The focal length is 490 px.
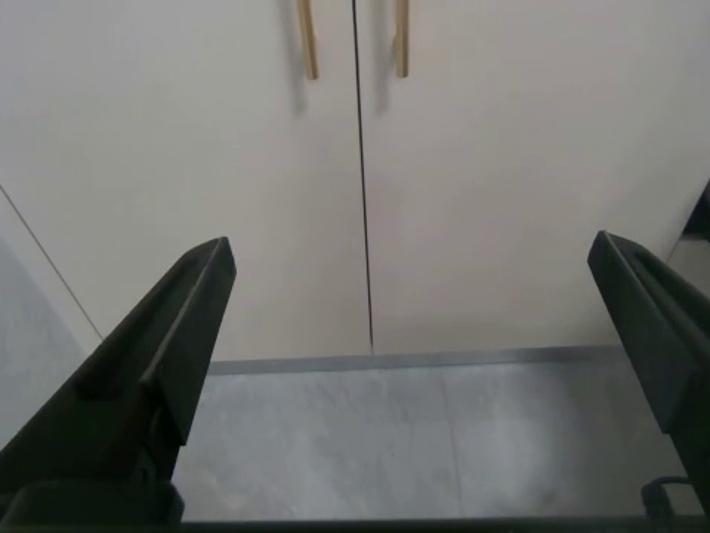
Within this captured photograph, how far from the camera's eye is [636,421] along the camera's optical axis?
759mm

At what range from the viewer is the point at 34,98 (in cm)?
45.6

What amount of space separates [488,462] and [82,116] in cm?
69.3

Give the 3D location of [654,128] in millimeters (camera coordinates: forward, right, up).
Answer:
(489, 314, 145)

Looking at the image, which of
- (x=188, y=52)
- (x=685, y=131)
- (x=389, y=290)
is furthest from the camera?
(x=389, y=290)

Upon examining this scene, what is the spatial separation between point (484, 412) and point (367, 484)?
0.728ft

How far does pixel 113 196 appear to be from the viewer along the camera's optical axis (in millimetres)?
534

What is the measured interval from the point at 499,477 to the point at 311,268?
427 mm

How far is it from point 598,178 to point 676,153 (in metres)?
0.09

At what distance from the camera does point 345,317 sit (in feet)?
2.25

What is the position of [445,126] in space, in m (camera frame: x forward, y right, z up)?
(0.485, 0.092, 0.141)

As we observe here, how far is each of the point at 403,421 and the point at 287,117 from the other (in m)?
0.52

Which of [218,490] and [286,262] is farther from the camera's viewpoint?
[218,490]

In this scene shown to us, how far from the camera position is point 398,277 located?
2.072 feet

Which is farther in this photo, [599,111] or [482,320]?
[482,320]

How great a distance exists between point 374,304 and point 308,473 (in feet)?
0.94

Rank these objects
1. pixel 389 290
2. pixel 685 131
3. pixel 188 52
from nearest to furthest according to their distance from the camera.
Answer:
pixel 188 52 → pixel 685 131 → pixel 389 290

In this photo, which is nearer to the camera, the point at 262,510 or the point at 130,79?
the point at 130,79

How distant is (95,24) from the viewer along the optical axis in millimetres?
411

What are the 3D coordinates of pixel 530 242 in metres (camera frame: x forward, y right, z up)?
(0.594, 0.219, 0.031)

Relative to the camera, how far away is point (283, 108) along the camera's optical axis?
18.42 inches

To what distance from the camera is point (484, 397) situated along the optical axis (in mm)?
795

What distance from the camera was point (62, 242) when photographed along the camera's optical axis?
1.899 ft
